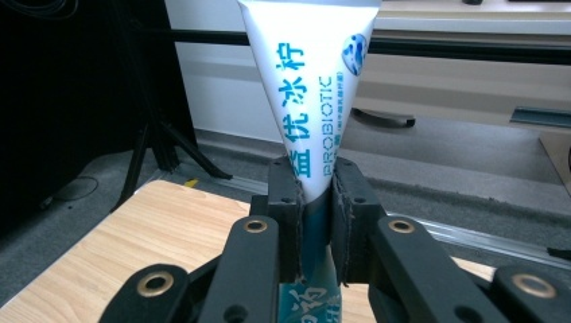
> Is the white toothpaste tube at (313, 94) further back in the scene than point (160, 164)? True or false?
False.
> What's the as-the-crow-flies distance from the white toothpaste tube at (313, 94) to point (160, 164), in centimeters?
Roughly 163 cm.
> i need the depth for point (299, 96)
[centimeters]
Roughly 8 cm.
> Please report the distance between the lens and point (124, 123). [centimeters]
Roughly 152 cm.
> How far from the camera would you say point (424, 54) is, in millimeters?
Roughly 833 mm.
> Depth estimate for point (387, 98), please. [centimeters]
Roughly 126 cm.
